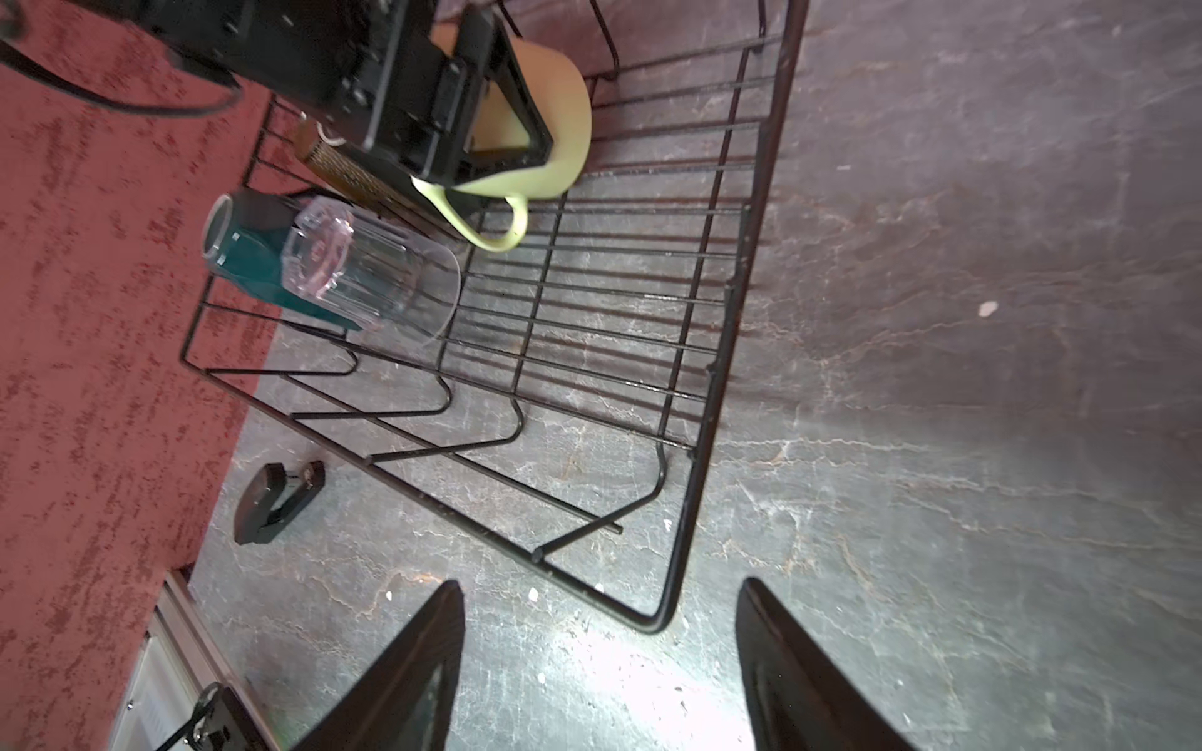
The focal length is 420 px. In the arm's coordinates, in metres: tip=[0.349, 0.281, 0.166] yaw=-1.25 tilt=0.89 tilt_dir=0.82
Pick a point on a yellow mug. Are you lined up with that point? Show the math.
Yellow mug: at (557, 87)
Where the gripper would land if it went straight down: (658, 583)
Gap right in the picture ≈ -0.065 m
Gap up in the picture ≈ 0.236 m
Picture right, in the arm's axes = (cos(yaw), sin(yaw)) = (cos(-1.25), sin(-1.25)) = (0.315, -0.949)
Picture up, in the arm's axes = (-sin(yaw), cos(yaw)) = (0.949, 0.315)
Move = gap right * picture right + gap up * picture up = -0.065 * (0.315, -0.949) + 0.236 * (0.949, 0.315) = (0.203, 0.136) m
Target = tip + move = (0.349, 0.281) + (0.203, 0.136) = (0.552, 0.417) m
Distance to move = sqrt(0.203^2 + 0.136^2) = 0.244 m
Lined up (within 0.02 m)? 0.244 >= 0.02, so no
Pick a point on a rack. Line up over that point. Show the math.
Rack: at (582, 353)
Where the gripper would land if it went straight down: (658, 583)
Gap right in the picture ≈ -0.098 m
Gap up in the picture ≈ 0.115 m
Picture right, in the arm's axes = (cos(yaw), sin(yaw)) = (cos(-1.25), sin(-1.25)) = (0.315, -0.949)
Picture up, in the arm's axes = (-sin(yaw), cos(yaw)) = (0.949, 0.315)
Move = gap right * picture right + gap up * picture up = -0.098 * (0.315, -0.949) + 0.115 * (0.949, 0.315) = (0.078, 0.129) m
Target = tip + move = (0.349, 0.281) + (0.078, 0.129) = (0.427, 0.410) m
Distance to move = sqrt(0.078^2 + 0.129^2) = 0.151 m
Already lined up (within 0.02 m)? 0.151 >= 0.02, so no
